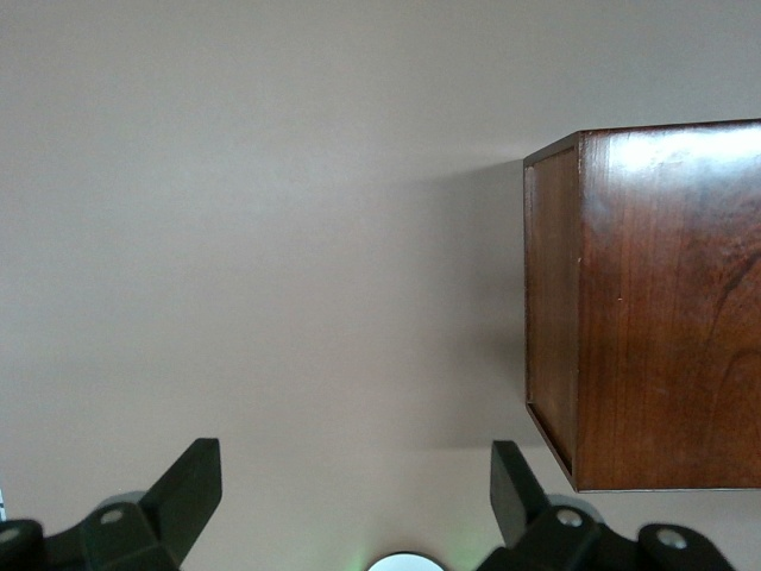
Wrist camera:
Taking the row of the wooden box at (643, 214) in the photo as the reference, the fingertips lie below it.
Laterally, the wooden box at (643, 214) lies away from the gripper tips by 0.24m right.
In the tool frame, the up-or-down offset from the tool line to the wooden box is 0.11m up.
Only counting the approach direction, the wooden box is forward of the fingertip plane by 0.25m.
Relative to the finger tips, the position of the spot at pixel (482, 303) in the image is higher.
